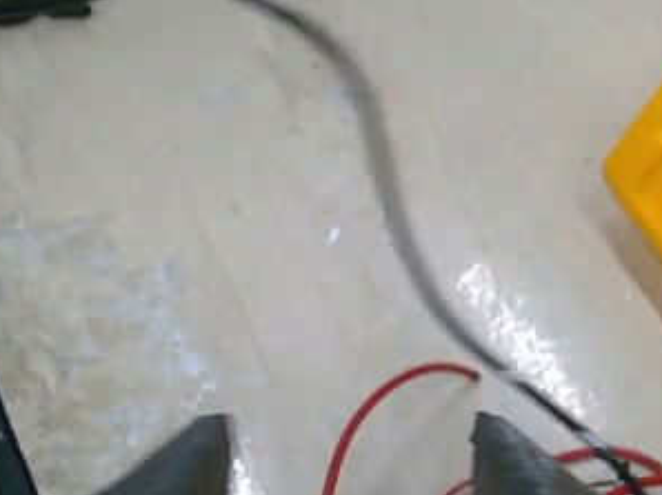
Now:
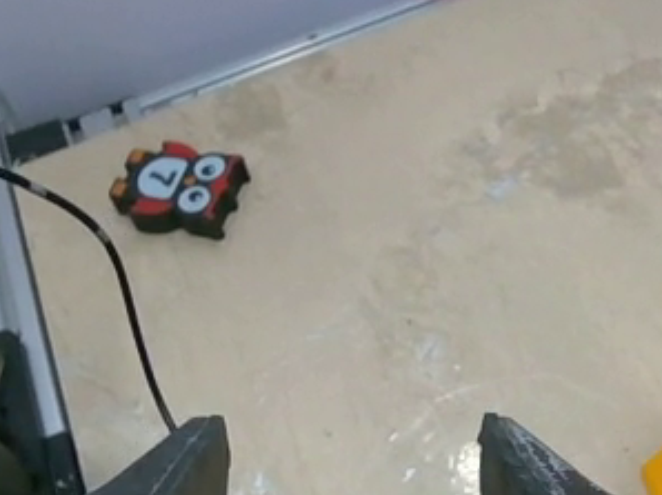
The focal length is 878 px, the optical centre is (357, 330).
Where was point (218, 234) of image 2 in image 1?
[84, 10]
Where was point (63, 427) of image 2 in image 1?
out of view
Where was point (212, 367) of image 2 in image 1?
[94, 160]
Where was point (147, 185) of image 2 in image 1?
out of view
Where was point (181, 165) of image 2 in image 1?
out of view
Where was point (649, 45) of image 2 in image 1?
out of view
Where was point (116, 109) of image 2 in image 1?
out of view
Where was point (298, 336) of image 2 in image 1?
[188, 106]
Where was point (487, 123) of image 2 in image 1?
out of view
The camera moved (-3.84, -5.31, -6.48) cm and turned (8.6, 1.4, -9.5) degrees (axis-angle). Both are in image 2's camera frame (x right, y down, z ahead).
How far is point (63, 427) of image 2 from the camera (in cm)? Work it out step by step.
Match in image 1: out of view, so can't triangulate
Estimated depth ≈ 43.0 cm
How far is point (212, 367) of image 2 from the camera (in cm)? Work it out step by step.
Match in image 1: (94, 160)
Lens distortion: small
Corrected for the turn = (94, 160) rotated by (-8.6, -1.4, 9.5) degrees = (97, 251)
Disparity in y = 251 - 367 = -116 px
Pixels from centre = 251 - 330 = -79 px
Depth = (focal length · move down - pixels from centre · move ahead) / disparity = (878 · (-5.31) - (-79) · (-6.48)) / (-116) = (-4662.18 - 511.92) / (-116) = -5174.1 / (-116) = 44.6 cm
